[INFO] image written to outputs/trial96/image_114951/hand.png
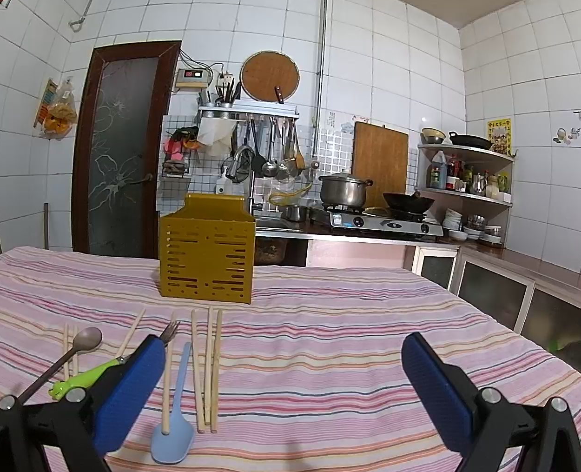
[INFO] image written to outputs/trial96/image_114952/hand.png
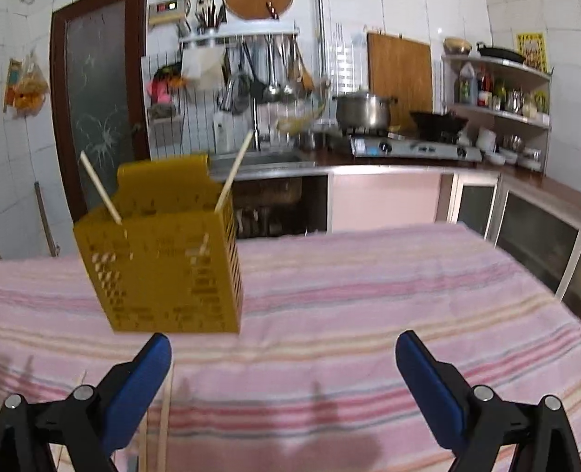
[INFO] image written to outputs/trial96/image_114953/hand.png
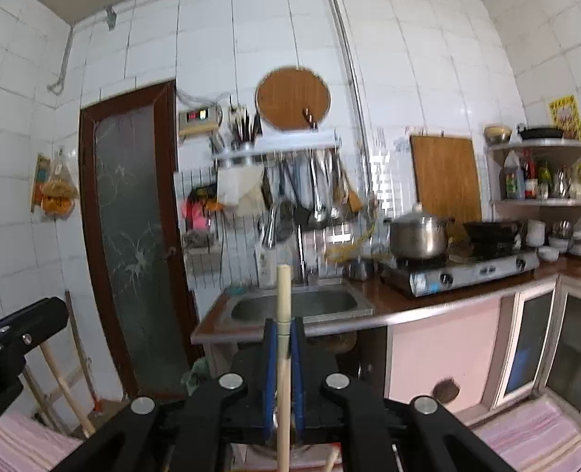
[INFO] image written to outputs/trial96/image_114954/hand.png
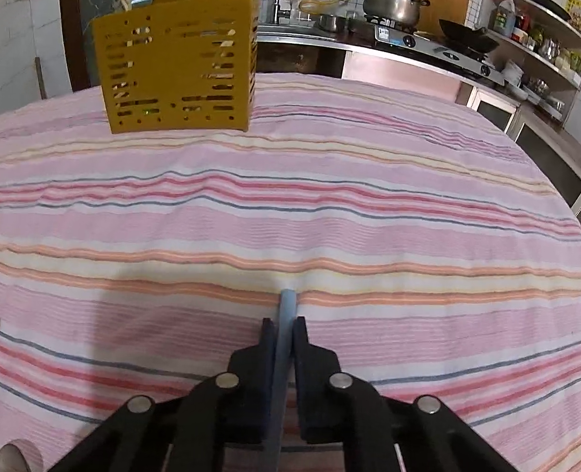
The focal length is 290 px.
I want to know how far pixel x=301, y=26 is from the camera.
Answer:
1.08 meters.
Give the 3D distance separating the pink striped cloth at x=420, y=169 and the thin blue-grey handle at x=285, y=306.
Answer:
0.19 meters.
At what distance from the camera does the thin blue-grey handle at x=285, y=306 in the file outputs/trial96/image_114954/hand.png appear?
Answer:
0.13 meters.
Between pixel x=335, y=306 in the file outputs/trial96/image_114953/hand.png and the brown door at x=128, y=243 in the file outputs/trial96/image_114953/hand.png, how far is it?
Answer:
1.14 meters.
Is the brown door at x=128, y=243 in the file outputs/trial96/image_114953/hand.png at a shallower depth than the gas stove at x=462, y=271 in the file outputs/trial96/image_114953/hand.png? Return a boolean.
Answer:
False
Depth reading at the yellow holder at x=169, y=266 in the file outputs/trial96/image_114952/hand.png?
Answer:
0.24 meters.
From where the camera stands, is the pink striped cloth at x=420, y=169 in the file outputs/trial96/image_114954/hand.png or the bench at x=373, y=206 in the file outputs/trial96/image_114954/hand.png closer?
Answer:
The bench.
